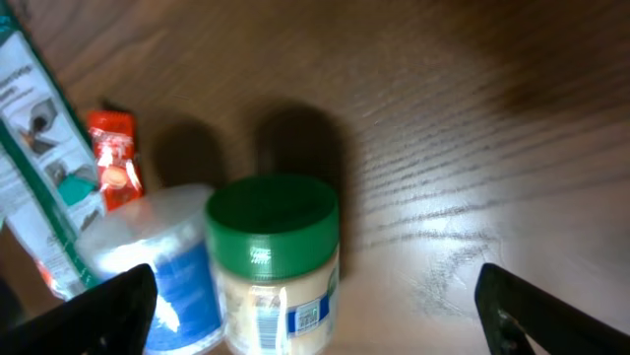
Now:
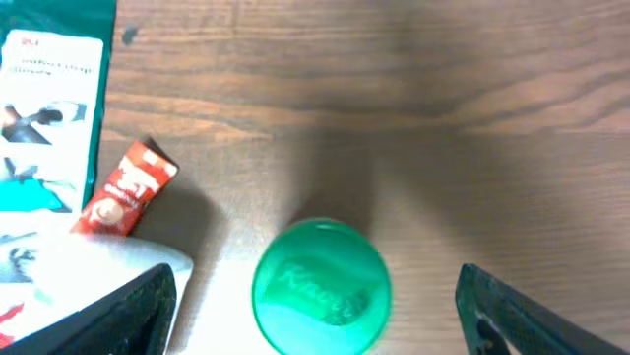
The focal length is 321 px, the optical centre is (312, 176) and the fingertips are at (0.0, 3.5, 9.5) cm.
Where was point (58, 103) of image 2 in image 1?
[34, 109]
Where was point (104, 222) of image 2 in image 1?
[117, 188]
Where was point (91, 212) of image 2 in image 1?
[104, 185]
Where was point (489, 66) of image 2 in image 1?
out of view
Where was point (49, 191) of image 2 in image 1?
[80, 181]
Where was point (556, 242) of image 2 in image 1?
out of view
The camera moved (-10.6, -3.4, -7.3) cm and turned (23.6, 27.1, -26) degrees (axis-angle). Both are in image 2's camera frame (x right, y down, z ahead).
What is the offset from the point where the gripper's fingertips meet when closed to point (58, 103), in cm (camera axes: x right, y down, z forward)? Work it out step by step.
Same point in image 1: (34, 109)
Lens distortion: small
With the camera's turn undone = (34, 109) rotated by (-23.6, -27.1, 26) degrees = (-279, 1)
Shift in x = -279 − 58 = -337 px
Pixels from centre = -279 − 312 = -591 px
Depth = (focal length × move right − pixels from centre × move ahead) ÷ shift = (321 × (-10.6) − (-591) × (-7.3)) ÷ (-337) = (-3402.6 − 4314.3) ÷ (-337) = -7716.9 ÷ (-337) = 22.9 cm
Right of the camera ≈ -18.4 cm
Down from the camera ≈ -5.3 cm
From the fingertips = (right, down, depth) − fingertips = (-18.4, -5.3, 22.9) − (0.0, 3.5, 9.5) = (-18.4, -8.8, 13.4) cm
Between the fingers? no
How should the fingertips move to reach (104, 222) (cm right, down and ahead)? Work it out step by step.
Same point in image 1: (117, 188)
Lens distortion: small
With the camera's turn undone = (117, 188) rotated by (-23.6, -27.1, 26) degrees = (-238, 173)
Shift in x = -238 − 104 = -342 px
Pixels from centre = -238 − 312 = -550 px
Depth = (focal length × move right − pixels from centre × move ahead) ÷ shift = (321 × (-10.6) − (-550) × (-7.3)) ÷ (-342) = (-3402.6 − 4015) ÷ (-342) = -7417.6 ÷ (-342) = 21.7 cm
Right of the camera ≈ -14.2 cm
Down from the camera ≈ 3.2 cm
From the fingertips = (right, down, depth) − fingertips = (-14.2, 3.2, 21.7) − (0.0, 3.5, 9.5) = (-14.2, -0.3, 12.2) cm
Between the fingers? no
